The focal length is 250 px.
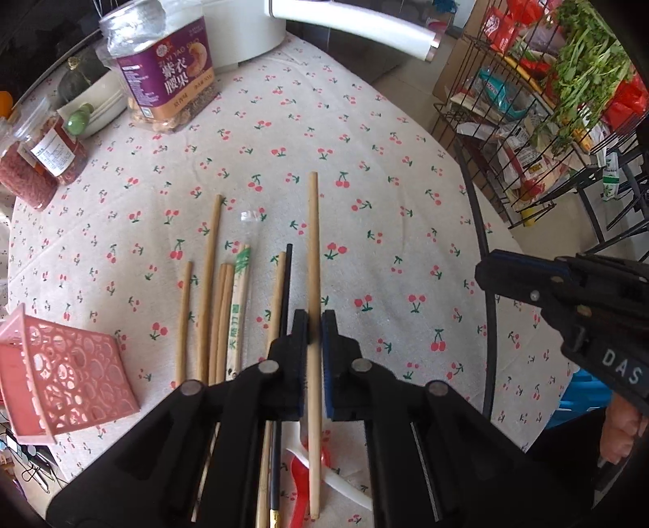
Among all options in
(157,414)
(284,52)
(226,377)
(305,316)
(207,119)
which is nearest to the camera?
(157,414)

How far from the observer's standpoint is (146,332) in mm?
155

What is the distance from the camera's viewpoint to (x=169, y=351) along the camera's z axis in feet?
0.501

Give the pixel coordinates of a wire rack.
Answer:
[547, 122]

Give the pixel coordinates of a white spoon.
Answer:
(342, 486)

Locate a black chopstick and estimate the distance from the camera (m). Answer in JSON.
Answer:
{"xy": [286, 284], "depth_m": 0.174}

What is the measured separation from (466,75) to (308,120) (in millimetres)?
437

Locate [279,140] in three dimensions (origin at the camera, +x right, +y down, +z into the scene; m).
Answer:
(-0.033, -0.111, 0.223)

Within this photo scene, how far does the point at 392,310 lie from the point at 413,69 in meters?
1.161

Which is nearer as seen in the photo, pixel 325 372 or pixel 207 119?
pixel 325 372

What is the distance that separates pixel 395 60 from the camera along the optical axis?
28.34 inches

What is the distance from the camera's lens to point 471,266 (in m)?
0.187

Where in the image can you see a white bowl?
[101, 102]

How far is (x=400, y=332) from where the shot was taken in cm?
16.8

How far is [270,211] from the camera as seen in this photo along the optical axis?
0.644 feet

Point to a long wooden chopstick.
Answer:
(313, 244)

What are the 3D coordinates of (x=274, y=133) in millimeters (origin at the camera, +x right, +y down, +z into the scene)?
(-39, -121, 226)

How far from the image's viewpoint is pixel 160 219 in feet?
0.617

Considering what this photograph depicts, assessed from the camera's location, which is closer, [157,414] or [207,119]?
[157,414]

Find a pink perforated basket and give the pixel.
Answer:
[60, 374]

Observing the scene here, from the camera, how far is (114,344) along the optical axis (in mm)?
144

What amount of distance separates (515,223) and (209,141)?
1.590ft

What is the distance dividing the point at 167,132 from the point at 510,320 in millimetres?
396
